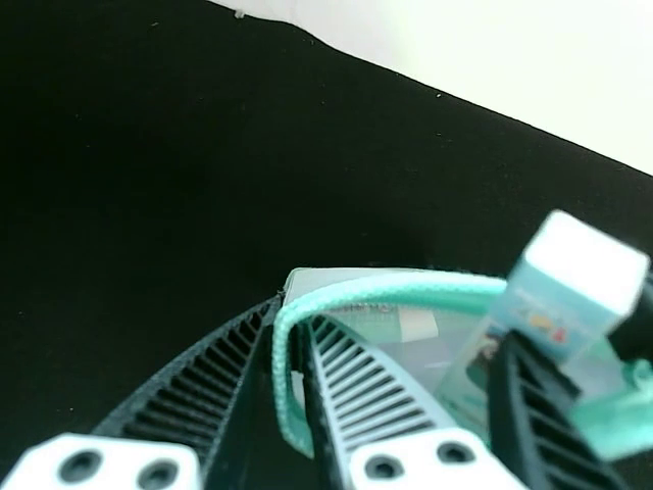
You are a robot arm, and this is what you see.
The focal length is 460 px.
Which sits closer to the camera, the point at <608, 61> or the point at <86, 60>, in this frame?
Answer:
The point at <86, 60> is closest.
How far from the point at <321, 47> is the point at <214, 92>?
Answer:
They're about 8.5 cm apart.
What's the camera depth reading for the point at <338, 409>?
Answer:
Estimated at 9.4 cm.
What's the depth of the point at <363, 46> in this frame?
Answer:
33.2 cm.
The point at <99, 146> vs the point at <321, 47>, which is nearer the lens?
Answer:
The point at <99, 146> is nearer the lens.
